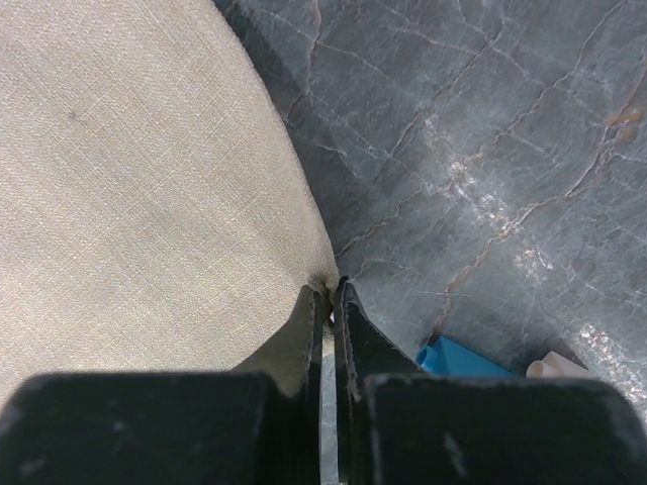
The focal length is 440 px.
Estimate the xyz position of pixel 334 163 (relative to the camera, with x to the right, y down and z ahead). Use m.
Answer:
(0.004, -0.026, 0.146)

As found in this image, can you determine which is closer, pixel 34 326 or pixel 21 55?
pixel 21 55

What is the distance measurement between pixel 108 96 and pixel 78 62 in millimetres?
13

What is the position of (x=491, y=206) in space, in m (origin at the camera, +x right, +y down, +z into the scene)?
(0.057, -0.012, 0.146)

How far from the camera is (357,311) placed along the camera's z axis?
0.12 meters

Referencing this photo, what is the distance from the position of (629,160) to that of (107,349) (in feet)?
0.66

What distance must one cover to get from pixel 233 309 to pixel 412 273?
0.226 feet

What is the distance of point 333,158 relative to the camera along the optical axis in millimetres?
145

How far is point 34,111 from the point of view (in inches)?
5.75

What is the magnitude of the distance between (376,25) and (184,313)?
0.12m

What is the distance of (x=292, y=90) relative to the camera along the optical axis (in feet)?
0.46

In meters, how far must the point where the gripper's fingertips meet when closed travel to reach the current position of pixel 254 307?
0.03

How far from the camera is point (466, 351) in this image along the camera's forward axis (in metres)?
0.16

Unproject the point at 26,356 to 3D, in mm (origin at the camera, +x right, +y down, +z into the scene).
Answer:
(-122, 47, 182)

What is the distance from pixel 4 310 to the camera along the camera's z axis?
0.571 ft

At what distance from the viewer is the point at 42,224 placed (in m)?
0.16

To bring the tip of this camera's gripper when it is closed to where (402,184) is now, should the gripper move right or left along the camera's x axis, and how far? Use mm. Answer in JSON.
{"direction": "right", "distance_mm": 24}

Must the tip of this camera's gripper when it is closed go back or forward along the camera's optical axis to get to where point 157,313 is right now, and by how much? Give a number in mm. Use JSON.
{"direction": "forward", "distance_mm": 20}

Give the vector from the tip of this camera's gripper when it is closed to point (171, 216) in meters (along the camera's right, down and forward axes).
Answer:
(-0.056, -0.026, 0.006)

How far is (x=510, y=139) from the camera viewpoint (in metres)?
0.14

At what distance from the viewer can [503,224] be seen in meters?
0.15

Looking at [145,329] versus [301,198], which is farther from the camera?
[145,329]

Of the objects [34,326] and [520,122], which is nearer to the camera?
[520,122]

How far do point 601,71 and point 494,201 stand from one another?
0.160 feet

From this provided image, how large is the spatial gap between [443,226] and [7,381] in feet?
0.63
